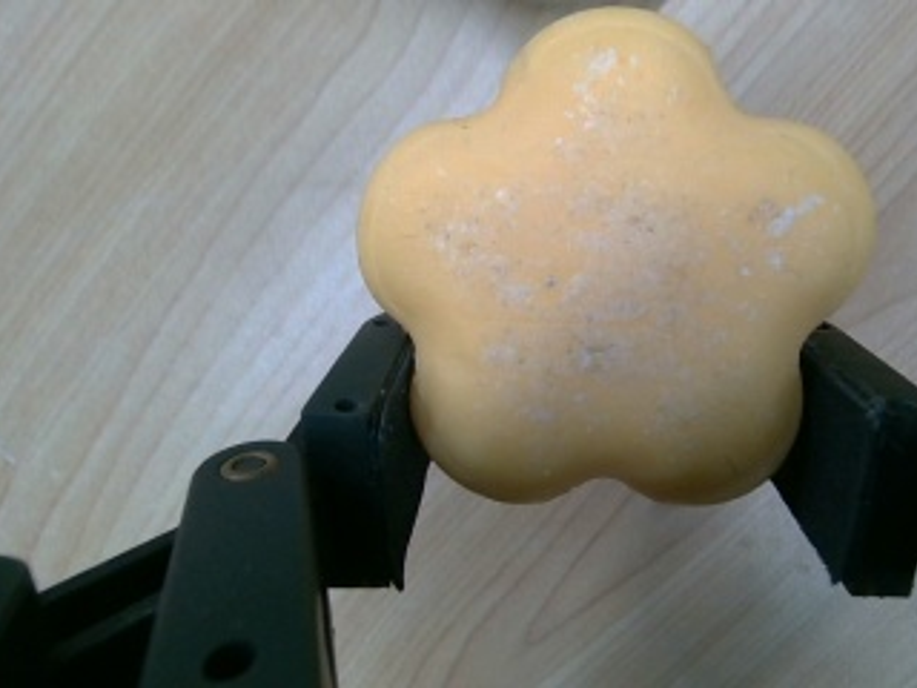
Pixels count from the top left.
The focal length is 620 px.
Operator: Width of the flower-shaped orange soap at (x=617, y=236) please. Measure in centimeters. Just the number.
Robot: 5.1
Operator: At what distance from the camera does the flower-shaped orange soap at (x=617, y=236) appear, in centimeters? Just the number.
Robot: 6.0
